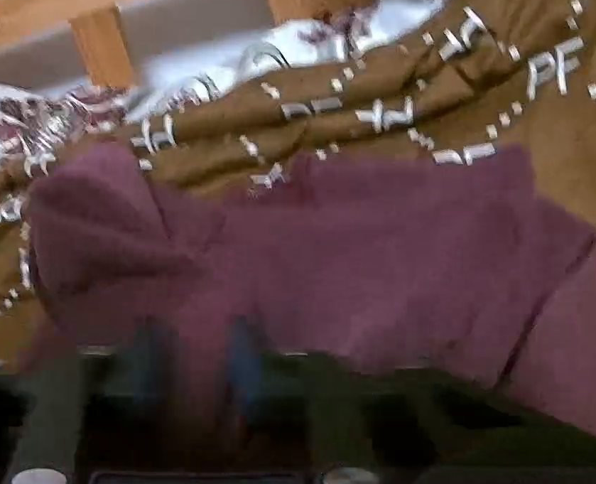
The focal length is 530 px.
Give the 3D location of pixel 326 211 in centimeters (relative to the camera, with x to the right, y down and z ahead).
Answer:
(1.2, -1.3, 23.1)

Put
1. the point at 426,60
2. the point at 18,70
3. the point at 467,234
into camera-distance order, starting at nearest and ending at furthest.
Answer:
the point at 467,234 < the point at 426,60 < the point at 18,70

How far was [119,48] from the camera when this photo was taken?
0.46 m

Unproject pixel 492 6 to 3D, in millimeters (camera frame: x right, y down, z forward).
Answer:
(106, -117, 244)

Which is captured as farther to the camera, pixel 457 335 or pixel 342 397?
pixel 457 335

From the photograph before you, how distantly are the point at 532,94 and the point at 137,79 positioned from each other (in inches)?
15.23

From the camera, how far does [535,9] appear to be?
22.9 centimetres

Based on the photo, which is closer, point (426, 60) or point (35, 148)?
point (426, 60)

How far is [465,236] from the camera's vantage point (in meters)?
0.19

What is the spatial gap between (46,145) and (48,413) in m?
0.43

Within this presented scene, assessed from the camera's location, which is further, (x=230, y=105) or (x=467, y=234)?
(x=230, y=105)

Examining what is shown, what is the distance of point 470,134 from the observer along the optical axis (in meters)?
0.25

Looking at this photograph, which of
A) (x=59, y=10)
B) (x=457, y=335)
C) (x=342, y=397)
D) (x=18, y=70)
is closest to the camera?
(x=342, y=397)

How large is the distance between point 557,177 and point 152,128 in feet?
0.77

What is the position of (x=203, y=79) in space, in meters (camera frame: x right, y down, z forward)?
(-0.078, -0.137, 0.430)

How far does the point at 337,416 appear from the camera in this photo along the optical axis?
0.248 feet

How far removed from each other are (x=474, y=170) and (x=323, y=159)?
0.283 ft

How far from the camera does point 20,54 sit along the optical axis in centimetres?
47.2

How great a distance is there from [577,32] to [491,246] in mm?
125

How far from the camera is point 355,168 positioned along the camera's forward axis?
0.25 meters

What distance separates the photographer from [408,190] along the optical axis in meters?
0.22

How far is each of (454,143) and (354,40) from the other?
6.07 inches

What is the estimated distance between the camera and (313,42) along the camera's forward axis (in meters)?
0.41
